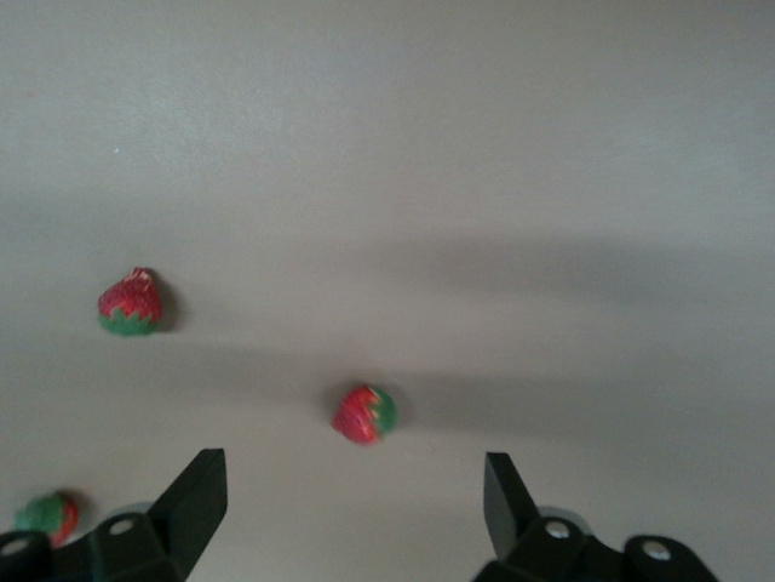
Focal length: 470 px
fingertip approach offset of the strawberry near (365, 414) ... 97 millimeters
